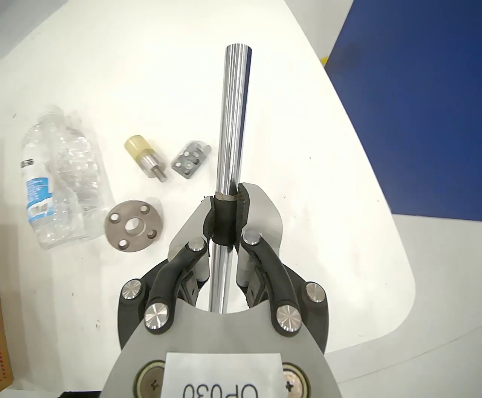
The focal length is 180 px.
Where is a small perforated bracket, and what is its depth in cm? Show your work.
Position in the image: (191, 160)
Edges: (178, 173), (204, 142)
Size in the image = √((204 - 178)² + (173 - 142)²) = 40 px
Real size ≈ 4.7 cm
Distance = focal length · real size / size in the image = 180 · 4.7 / 40 = 21.1 cm
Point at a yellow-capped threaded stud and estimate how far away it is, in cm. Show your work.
Position in the image: (144, 156)
Edges: (129, 137), (165, 181)
Size in the image = √((165 - 129)² + (181 - 137)²) = 57 px
Real size ≈ 6.4 cm
Distance = focal length · real size / size in the image = 180 · 6.4 / 57 = 20.2 cm
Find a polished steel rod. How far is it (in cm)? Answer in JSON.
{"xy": [236, 112], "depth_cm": 10.2}
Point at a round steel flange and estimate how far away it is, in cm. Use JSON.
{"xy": [134, 225], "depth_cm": 20.0}
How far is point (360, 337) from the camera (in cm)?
17.3
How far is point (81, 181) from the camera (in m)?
0.213
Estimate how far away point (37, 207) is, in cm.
18.2
